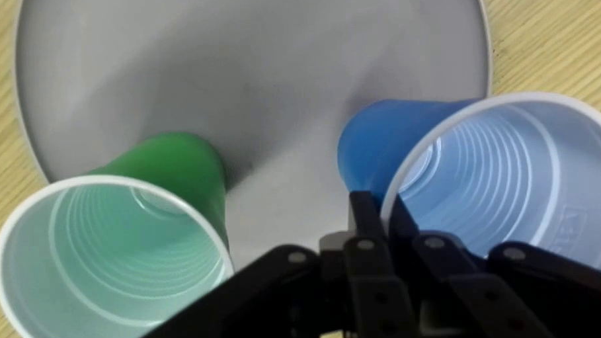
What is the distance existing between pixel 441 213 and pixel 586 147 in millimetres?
85

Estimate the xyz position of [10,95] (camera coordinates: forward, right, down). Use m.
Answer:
(0.276, -0.168, -0.042)

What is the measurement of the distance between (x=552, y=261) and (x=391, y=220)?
4.5 centimetres

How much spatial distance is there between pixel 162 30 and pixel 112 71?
37 mm

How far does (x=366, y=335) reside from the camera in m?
0.087

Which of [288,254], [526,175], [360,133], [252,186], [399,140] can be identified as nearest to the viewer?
[288,254]

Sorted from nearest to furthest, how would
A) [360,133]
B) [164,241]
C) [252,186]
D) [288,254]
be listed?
[288,254]
[360,133]
[164,241]
[252,186]

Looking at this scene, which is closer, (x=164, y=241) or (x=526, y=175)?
(x=526, y=175)

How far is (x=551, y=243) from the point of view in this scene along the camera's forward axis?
190mm

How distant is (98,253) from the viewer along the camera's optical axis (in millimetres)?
228

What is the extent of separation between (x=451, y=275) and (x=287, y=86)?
18.9cm

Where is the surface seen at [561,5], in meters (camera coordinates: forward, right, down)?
(0.274, 0.144, -0.090)

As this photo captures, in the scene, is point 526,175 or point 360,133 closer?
point 526,175

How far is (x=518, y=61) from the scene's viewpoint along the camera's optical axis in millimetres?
282

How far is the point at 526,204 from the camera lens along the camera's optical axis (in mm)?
205

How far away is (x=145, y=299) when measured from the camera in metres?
0.222

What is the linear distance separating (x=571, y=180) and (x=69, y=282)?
0.206 meters

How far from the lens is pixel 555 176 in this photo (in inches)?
7.56

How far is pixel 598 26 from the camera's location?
0.913 ft

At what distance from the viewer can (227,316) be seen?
0.099 meters

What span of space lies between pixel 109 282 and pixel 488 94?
0.226 m

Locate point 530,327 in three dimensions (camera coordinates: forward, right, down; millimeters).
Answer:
(89, 42, 29)

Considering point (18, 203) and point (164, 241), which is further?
point (18, 203)
